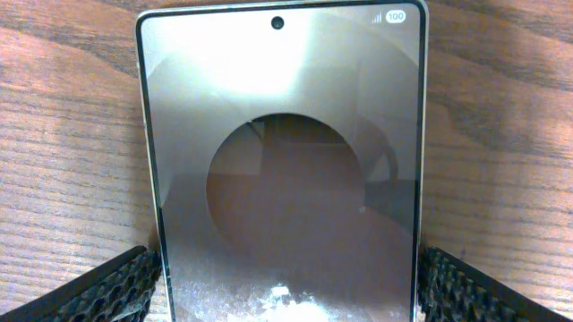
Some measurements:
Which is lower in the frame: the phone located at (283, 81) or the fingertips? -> The fingertips are lower in the frame.
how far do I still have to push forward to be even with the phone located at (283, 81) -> Estimated 0.011 meters.
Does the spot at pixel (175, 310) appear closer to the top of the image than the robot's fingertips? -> No.
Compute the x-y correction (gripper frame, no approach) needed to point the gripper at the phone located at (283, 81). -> Move the gripper 0.001 meters to the left and 0.057 meters up.
